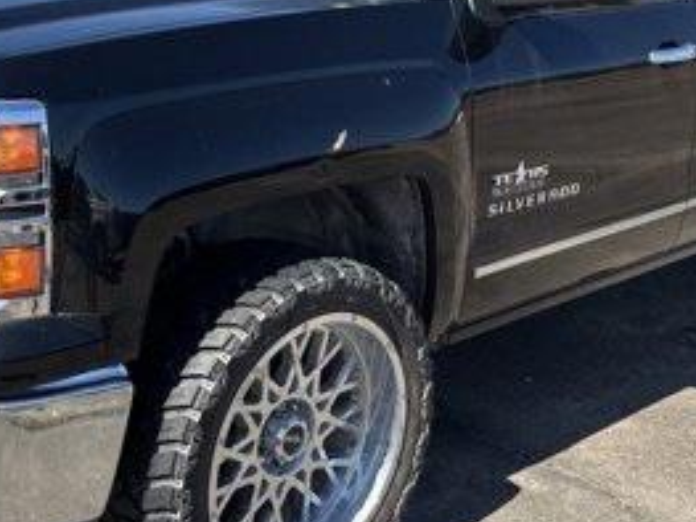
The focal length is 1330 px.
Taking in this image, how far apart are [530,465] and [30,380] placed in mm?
2057

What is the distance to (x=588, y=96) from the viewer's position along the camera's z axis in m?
3.75

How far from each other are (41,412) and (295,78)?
0.92 meters

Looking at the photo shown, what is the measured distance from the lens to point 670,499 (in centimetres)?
399

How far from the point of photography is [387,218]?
330 centimetres

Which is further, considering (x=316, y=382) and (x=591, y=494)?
(x=591, y=494)

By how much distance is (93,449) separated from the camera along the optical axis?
2589mm

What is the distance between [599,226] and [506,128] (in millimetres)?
652

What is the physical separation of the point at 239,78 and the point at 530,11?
3.54 ft

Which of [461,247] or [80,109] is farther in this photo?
[461,247]

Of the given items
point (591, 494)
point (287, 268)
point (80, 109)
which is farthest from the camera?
point (591, 494)

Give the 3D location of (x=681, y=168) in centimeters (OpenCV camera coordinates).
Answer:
(107, -30, 430)

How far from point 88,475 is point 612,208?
1995 millimetres

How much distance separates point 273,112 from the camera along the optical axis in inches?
111

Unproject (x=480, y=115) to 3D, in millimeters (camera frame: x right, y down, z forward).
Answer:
(337, -372, 3373)

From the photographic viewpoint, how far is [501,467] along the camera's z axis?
13.4ft

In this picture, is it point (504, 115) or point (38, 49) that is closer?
point (38, 49)

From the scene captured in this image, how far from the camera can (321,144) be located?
9.56 feet

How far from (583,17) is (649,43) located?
1.19ft

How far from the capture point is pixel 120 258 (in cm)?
254

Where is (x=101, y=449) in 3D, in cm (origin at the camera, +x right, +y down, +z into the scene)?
(-48, 37, 261)

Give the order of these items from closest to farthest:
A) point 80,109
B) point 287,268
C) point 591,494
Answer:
point 80,109, point 287,268, point 591,494

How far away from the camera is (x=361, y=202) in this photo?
10.7ft
